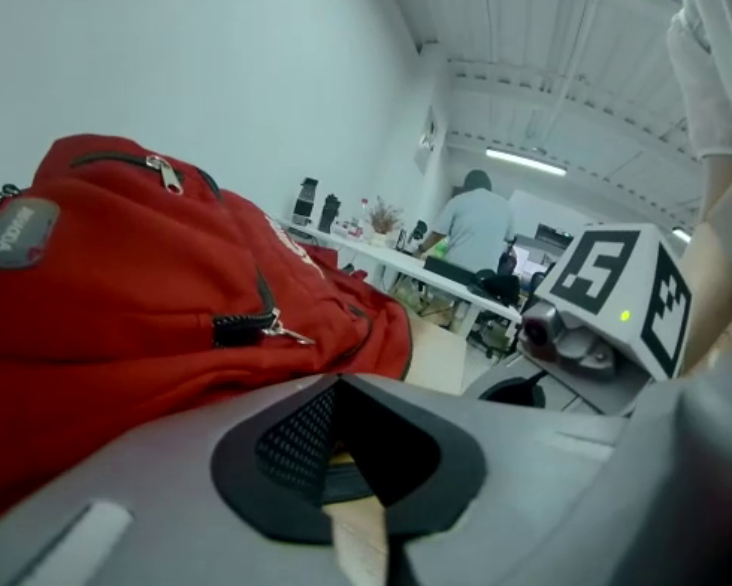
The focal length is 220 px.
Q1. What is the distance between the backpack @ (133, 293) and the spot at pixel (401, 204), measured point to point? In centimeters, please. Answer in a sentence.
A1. Measured in 3D, the distance from the backpack @ (133, 293) to the spot at pixel (401, 204) is 210.9 cm.

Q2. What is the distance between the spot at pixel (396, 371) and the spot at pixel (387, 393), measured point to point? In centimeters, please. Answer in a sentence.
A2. Measured in 3D, the distance from the spot at pixel (396, 371) to the spot at pixel (387, 393) is 13.2 cm.

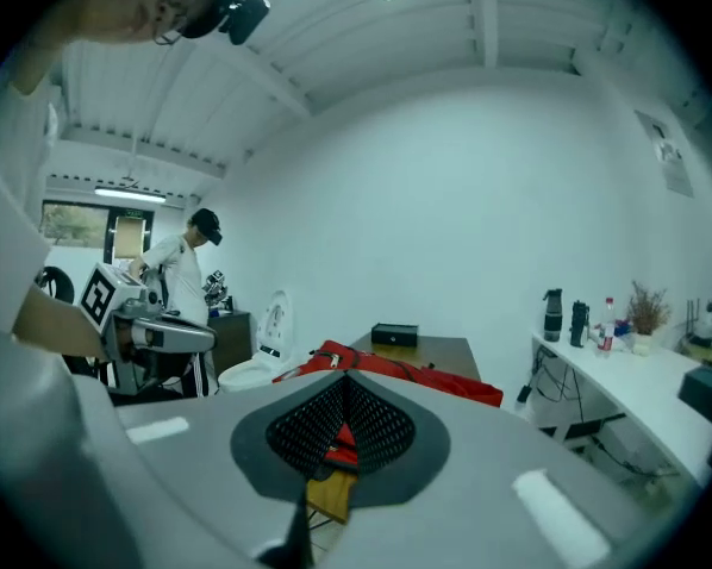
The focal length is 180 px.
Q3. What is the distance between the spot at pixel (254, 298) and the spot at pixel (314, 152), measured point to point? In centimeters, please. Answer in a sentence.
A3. Measured in 3D, the distance from the spot at pixel (254, 298) to the spot at pixel (314, 152) is 154.4 cm.

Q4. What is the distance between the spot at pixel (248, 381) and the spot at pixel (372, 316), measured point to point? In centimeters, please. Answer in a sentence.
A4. Measured in 3D, the distance from the spot at pixel (248, 381) to the spot at pixel (372, 316) is 102.4 cm.

